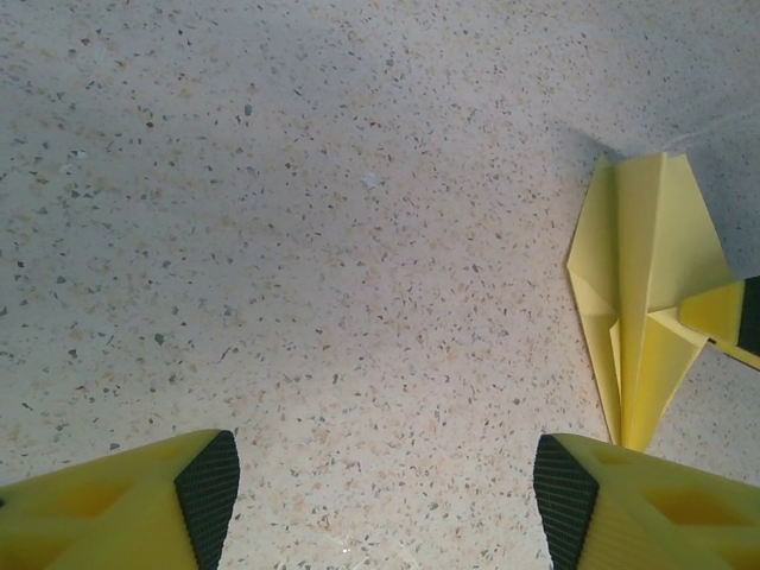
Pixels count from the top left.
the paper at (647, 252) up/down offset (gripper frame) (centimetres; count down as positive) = +3.5
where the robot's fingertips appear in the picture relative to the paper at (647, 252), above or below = below
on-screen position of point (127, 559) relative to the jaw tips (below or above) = below
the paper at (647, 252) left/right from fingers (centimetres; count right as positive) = +15.6
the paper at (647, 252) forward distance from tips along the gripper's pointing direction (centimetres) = 19.0
